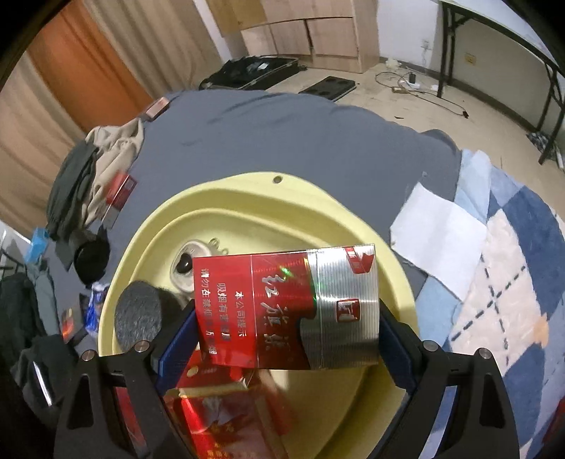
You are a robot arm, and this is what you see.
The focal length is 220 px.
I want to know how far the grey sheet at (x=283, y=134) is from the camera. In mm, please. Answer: Roughly 363 millimeters
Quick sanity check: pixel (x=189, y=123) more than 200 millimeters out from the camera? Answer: Yes
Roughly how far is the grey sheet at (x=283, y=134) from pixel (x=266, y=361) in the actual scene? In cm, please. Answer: Roughly 35.9 centimeters
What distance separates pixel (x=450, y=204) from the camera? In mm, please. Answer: Roughly 231 millimeters
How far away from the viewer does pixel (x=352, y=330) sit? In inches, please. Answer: Roughly 3.6 inches
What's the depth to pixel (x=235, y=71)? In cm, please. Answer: Roughly 135.6 centimeters
